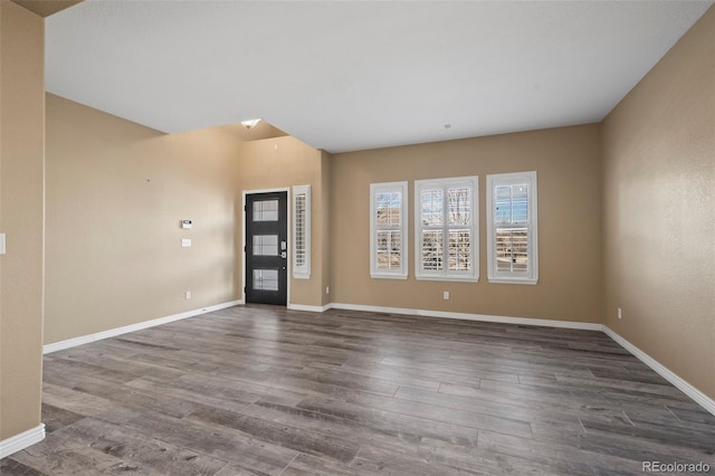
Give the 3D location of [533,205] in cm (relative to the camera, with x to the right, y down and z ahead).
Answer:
(265, -50, 491)

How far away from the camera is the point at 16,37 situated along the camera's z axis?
1945mm

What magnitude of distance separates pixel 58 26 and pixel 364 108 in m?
2.92

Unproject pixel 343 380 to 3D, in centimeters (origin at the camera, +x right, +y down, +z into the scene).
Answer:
(-13, 128, 294)

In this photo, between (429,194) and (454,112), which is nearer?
(454,112)

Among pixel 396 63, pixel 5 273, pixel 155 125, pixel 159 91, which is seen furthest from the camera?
pixel 155 125

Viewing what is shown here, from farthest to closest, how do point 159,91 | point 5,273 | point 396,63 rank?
point 159,91 > point 396,63 > point 5,273

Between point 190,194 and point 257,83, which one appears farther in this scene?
point 190,194

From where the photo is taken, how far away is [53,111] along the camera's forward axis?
3.77m

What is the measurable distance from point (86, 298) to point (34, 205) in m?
2.62

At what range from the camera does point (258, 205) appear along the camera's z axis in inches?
258

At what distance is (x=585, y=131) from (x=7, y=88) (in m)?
6.05

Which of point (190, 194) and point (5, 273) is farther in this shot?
point (190, 194)

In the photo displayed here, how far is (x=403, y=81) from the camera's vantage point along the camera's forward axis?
3.44 meters

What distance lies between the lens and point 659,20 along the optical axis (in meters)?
2.50

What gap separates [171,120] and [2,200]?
3068 mm

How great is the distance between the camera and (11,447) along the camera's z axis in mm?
1902

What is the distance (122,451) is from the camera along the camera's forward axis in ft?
6.35

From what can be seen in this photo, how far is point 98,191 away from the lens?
4230 millimetres

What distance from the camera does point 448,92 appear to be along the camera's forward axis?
369cm

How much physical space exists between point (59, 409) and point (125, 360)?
106 centimetres

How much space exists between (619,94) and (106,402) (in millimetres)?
5914

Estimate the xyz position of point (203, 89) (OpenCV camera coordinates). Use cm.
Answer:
(-172, -166, 366)
